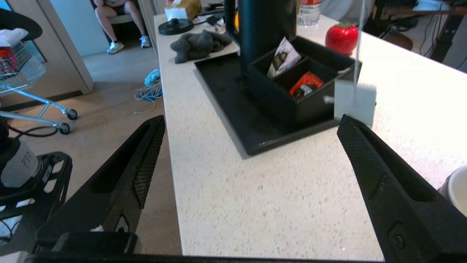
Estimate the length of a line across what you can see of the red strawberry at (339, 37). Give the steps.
Actual size ≈ 7.6 cm
Edges: (326, 34), (357, 41)
Size in the image = √((357 − 326)² + (41 − 34)²) = 32 px
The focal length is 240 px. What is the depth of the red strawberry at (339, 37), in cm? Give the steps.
Depth = focal length × actual size / size in the image = 240 × 7.6 / 32 = 57.0 cm
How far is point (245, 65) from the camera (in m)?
0.55
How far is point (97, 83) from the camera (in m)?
2.51
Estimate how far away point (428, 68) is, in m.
0.50
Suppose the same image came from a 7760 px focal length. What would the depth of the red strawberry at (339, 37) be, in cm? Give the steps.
Depth = focal length × actual size / size in the image = 7760 × 7.6 / 32 = 1843.0 cm
